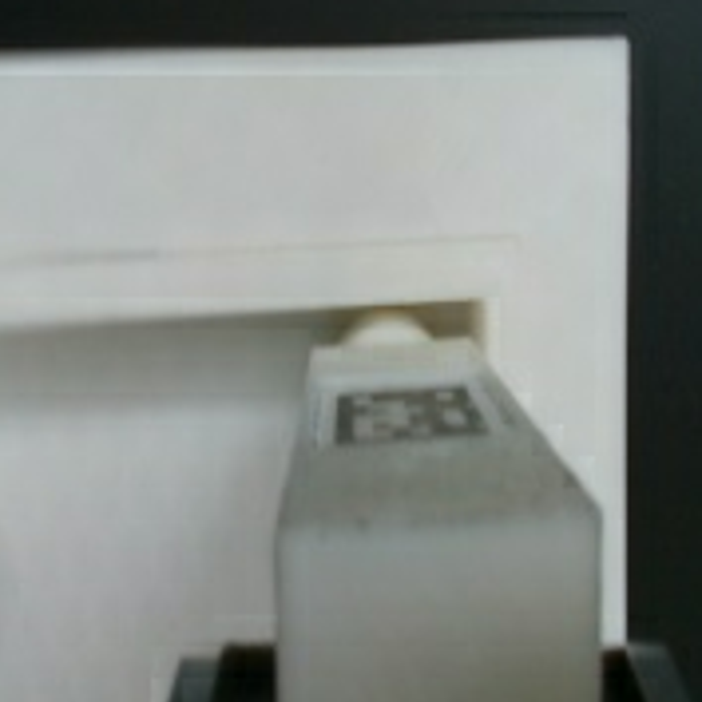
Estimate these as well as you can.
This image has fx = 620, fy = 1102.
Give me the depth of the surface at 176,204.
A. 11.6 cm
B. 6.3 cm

A.

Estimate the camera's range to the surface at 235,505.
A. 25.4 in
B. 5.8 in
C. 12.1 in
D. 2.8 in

B.

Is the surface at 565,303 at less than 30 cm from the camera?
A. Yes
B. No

A.

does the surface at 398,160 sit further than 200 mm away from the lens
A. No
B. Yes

A.

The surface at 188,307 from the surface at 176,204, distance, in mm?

11 mm

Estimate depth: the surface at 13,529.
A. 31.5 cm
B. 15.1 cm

B.

